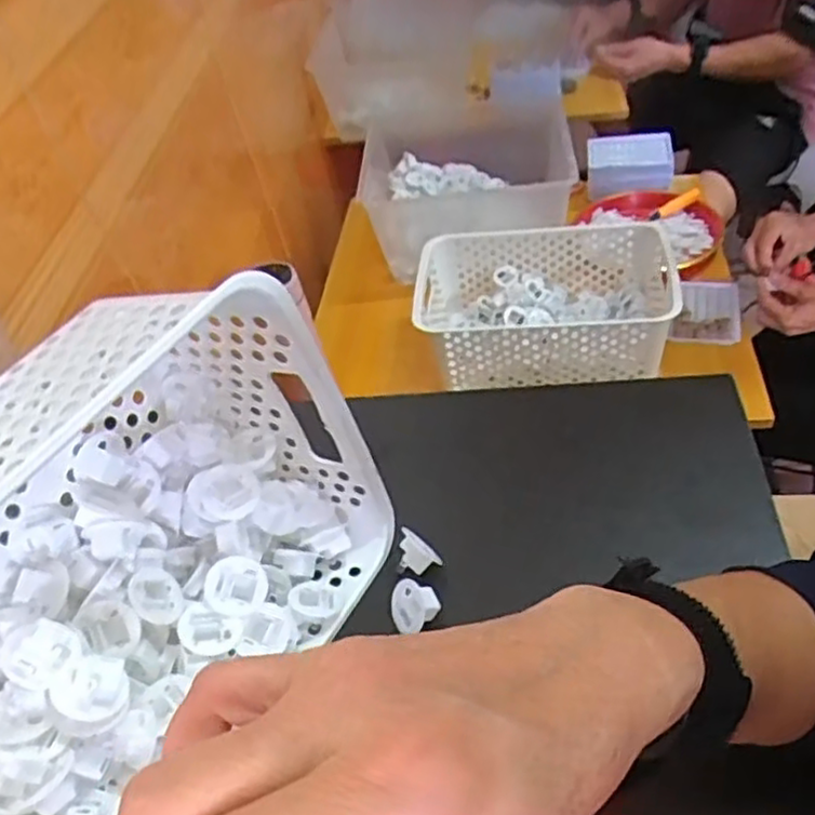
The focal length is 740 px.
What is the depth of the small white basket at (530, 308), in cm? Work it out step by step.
Edge pixels: (411, 316), (683, 298)
Actual size: about 34.4 cm
Size in pixels = sqrt((683 - 411)^2 + (316 - 298)^2) = 273 px
Depth = focal length * actual size / size in pixels = 740 * 34.4 / 273 = 93.2 cm
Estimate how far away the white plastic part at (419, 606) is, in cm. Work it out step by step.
Edge pixels: (409, 578), (409, 634)
Actual size: about 3.4 cm
Size in pixels = 634 - 578 = 56 px
Depth = focal length * actual size / size in pixels = 740 * 3.4 / 56 = 44.9 cm
